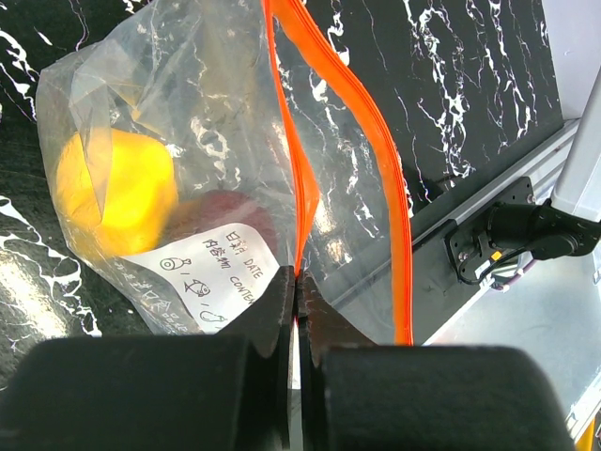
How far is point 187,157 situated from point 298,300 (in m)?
0.24

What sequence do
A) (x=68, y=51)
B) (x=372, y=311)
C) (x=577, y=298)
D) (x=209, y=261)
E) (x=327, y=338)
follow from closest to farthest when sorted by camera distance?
1. (x=327, y=338)
2. (x=209, y=261)
3. (x=68, y=51)
4. (x=372, y=311)
5. (x=577, y=298)

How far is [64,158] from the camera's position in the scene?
0.24 meters

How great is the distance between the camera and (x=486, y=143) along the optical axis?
51.6cm

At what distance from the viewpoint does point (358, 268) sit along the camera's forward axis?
42.1 cm

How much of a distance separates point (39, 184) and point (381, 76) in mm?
348

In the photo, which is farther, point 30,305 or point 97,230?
point 30,305

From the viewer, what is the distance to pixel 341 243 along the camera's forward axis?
0.41 meters

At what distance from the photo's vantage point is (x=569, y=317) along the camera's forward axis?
0.67 metres

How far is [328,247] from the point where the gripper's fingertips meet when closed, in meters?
0.25

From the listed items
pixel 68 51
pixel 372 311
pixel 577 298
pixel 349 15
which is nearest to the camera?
pixel 68 51

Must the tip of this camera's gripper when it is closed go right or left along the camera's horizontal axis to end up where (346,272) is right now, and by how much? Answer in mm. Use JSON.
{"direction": "right", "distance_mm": 52}

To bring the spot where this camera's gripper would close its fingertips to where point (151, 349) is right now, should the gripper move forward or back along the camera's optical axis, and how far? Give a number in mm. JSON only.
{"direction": "back", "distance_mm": 115}

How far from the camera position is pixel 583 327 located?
70.3 centimetres

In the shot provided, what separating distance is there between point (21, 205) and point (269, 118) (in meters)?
0.21

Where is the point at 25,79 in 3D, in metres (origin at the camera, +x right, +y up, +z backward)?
(-0.196, 0.106, -0.258)

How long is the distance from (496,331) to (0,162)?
0.63m

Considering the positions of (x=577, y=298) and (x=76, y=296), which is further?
(x=577, y=298)

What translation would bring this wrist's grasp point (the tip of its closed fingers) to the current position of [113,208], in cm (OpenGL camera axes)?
(-11.7, 3.2, -8.1)

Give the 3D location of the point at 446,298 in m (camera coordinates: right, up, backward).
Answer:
(0.196, -0.094, -0.494)

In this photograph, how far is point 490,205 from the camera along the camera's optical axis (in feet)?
1.68

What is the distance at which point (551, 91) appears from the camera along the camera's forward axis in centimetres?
58.4

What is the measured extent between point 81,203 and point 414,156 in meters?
0.36

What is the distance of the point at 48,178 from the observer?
0.26 meters

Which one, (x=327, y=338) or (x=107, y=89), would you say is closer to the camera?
(x=327, y=338)

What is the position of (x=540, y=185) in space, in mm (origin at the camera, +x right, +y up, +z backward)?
(388, 71, -591)

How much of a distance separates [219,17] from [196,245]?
227 millimetres
